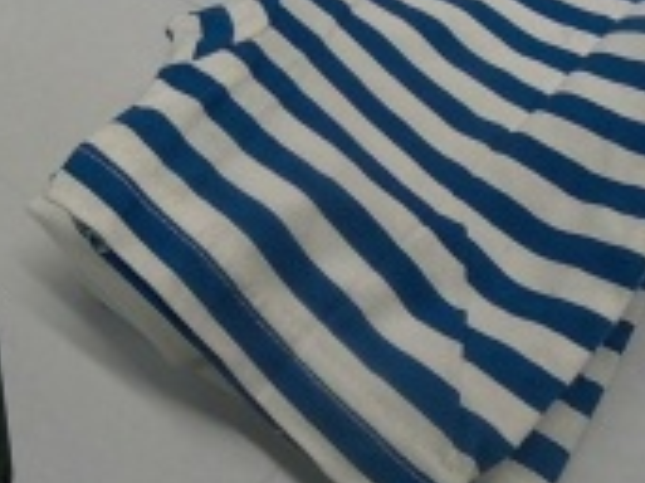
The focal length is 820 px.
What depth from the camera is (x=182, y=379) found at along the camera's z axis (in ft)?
0.702

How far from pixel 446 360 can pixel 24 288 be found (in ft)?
0.416

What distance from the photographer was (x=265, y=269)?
19.1cm

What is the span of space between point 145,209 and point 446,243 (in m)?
0.073

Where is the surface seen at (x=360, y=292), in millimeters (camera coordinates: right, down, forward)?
(9, 12, 195)

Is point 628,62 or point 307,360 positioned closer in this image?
point 307,360

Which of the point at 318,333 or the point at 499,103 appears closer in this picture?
the point at 318,333

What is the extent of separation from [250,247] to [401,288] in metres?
0.037

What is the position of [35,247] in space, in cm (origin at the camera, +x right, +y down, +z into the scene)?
(-8.6, 0.2, 24.6)

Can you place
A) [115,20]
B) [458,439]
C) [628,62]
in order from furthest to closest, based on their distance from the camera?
[115,20] > [628,62] > [458,439]

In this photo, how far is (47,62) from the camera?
0.955 ft

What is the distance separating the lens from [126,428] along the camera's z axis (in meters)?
0.208

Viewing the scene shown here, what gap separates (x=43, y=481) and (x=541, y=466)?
0.121 meters

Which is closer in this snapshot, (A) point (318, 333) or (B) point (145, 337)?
(A) point (318, 333)

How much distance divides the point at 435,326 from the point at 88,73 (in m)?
0.162

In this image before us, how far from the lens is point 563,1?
0.256 metres

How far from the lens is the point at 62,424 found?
0.211m

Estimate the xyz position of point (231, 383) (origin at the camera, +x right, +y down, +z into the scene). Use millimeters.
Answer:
(-21, 33, 188)

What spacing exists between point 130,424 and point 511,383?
3.81 inches

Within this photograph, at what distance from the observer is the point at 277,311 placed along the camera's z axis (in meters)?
0.191

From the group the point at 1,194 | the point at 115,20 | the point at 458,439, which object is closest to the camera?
the point at 458,439

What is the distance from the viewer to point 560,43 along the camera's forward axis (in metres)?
0.246

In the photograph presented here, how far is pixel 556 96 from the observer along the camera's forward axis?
0.228 metres
